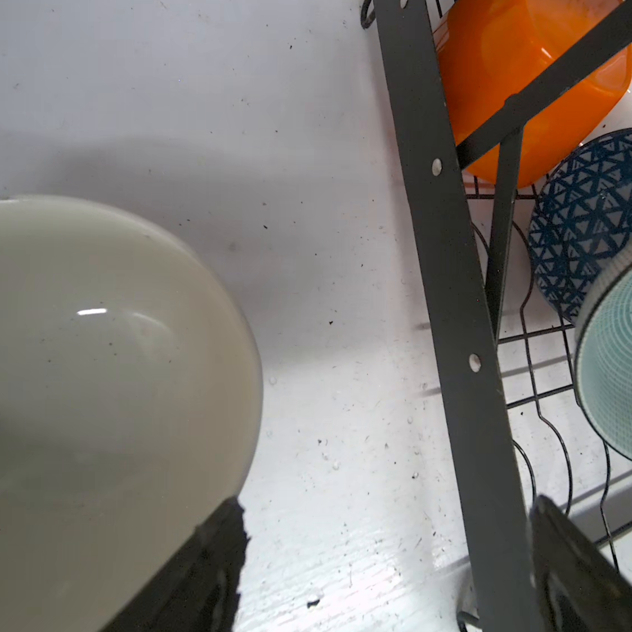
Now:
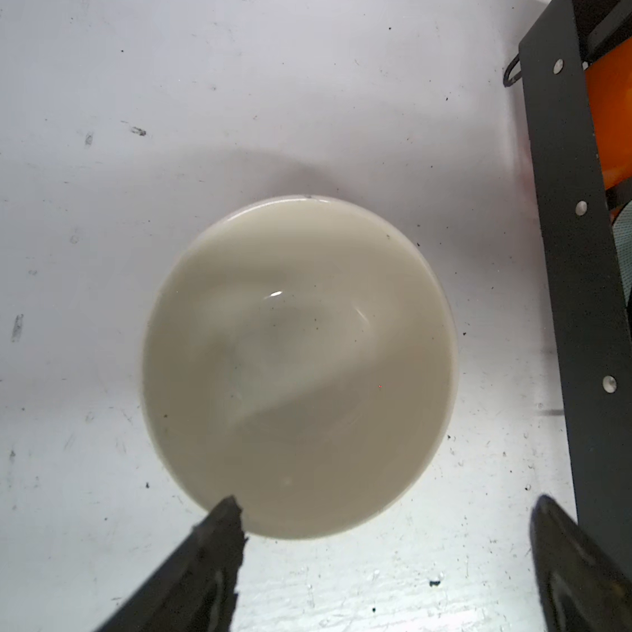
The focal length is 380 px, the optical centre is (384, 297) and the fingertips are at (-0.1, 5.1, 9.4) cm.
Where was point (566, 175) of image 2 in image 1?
[417, 130]
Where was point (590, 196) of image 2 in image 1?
[442, 152]
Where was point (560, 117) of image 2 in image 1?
[409, 60]
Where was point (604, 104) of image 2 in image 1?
[457, 44]
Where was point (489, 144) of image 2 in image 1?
[349, 99]
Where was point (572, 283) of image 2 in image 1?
[435, 253]
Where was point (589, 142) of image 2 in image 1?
[437, 89]
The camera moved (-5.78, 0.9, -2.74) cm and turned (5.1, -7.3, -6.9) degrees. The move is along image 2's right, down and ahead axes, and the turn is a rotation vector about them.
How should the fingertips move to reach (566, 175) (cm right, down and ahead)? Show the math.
Match in image 1: (417, 130)
Lens distortion: small
With the camera's turn undone = (417, 130) rotated by (-5.1, 7.3, 6.9) degrees = (482, 174)
Disparity in x = 482 − 566 = -84 px
Pixels from centre = 482 − 384 = 98 px
Depth = (focal length × move right − pixels from centre × move ahead) ÷ disparity = (380 × (-5.78) − 98 × (-2.74)) ÷ (-84) = (-2196.4 − (-268.52)) ÷ (-84) = -1927.88 ÷ (-84) = 23.0 cm
Right of the camera ≈ 11.0 cm
Down from the camera ≈ -6.9 cm
Offset = (right, down, depth) − fingertips = (11.0, -6.9, 23.0) − (-0.1, 5.1, 9.4) = (11.1, -12.0, 13.6) cm
Is that point where the fingertips would close? no
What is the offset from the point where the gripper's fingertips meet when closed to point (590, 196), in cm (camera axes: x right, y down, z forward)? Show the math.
Match in image 1: (442, 152)
Lens distortion: small
With the camera's turn undone = (442, 152) rotated by (-5.1, 7.3, 6.9) degrees = (506, 197)
Disparity in x = 506 − 590 = -84 px
Pixels from centre = 506 − 384 = 122 px
Depth = (focal length × move right − pixels from centre × move ahead) ÷ disparity = (380 × (-5.78) − 122 × (-2.74)) ÷ (-84) = (-2196.4 − (-334.28)) ÷ (-84) = -1862.12 ÷ (-84) = 22.2 cm
Right of the camera ≈ 12.0 cm
Down from the camera ≈ -5.5 cm
Offset = (right, down, depth) − fingertips = (12.0, -5.5, 22.2) − (-0.1, 5.1, 9.4) = (12.1, -10.6, 12.8) cm
Is that point where the fingertips would close? no
